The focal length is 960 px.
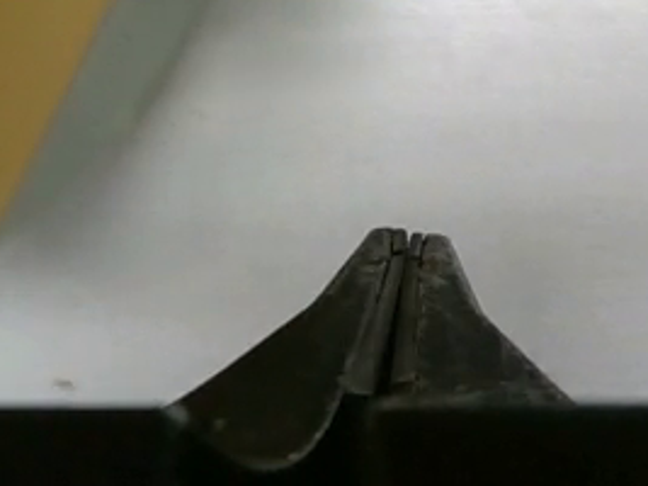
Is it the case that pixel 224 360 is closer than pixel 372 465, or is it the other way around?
pixel 372 465

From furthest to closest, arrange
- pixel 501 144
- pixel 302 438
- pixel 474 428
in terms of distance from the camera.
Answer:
pixel 501 144
pixel 302 438
pixel 474 428

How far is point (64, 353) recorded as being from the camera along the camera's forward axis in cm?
33.3

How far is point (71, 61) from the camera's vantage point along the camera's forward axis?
0.686 ft

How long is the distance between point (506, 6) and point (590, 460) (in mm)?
275

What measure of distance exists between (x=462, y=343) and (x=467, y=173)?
0.689 feet

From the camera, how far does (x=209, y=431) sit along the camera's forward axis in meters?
0.076

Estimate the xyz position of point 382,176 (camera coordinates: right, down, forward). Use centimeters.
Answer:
(1.9, -2.2, 30.6)

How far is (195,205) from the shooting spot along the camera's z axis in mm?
317

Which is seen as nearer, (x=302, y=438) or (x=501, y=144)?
(x=302, y=438)

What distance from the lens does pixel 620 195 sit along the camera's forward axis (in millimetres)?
296

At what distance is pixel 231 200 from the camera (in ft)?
1.033

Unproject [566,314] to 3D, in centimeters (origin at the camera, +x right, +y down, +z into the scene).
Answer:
(7.9, 2.3, 30.6)

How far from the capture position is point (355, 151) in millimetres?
306

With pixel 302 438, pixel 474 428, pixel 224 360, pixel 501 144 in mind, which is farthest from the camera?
pixel 224 360

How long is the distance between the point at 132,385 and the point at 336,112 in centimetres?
11.3

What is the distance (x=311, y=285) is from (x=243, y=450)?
24.4cm

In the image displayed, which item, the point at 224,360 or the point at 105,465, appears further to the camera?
the point at 224,360

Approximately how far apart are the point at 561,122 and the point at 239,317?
0.123 metres

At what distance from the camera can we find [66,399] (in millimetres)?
336

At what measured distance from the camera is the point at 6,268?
1.083 feet

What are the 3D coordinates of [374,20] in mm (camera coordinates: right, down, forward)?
(16, -70, 297)
